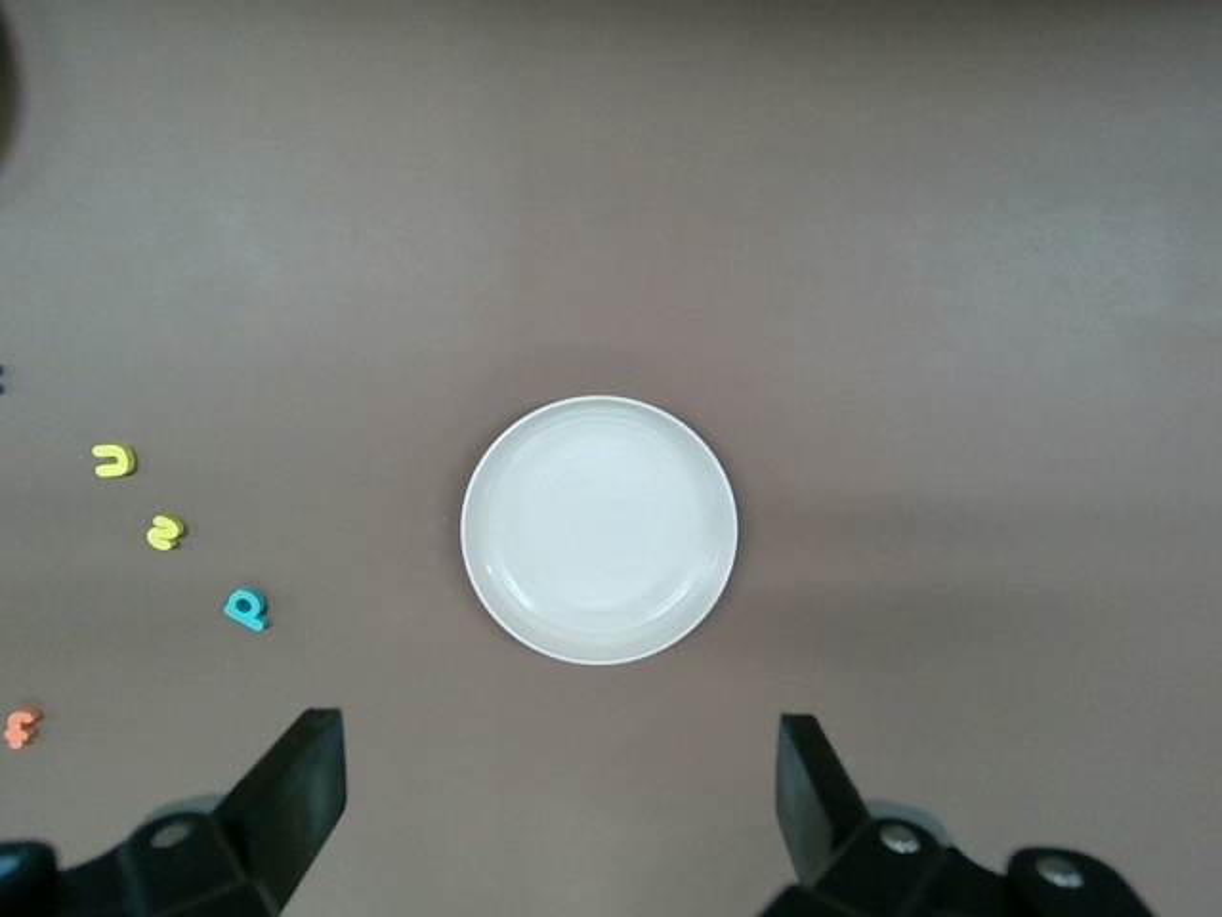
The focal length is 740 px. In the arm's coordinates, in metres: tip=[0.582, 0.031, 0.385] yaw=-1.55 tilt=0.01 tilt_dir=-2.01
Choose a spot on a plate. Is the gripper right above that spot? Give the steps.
Plate: pixel (600, 520)
Where the gripper would land: (589, 479)
Offset right in the picture ≈ 0.007 m
Offset up in the picture ≈ -0.030 m
Picture right, in the arm's axes = (cos(yaw), sin(yaw)) = (cos(-1.55), sin(-1.55)) = (0.021, -1.000)
Picture up, in the arm's axes = (-sin(yaw), cos(yaw)) = (1.000, 0.021)
Move = offset right × picture right + offset up × picture up = 0.007 × (0.021, -1.000) + (-0.030) × (1.000, 0.021) = (-0.030, -0.008) m
New position = tip + move = (0.582, 0.031) + (-0.030, -0.008) = (0.552, 0.023) m
Length of the move = √((-0.030)² + (-0.008)²) = 0.031 m
Lined up (within 0.02 m)? 0.031 ≥ 0.02, so no
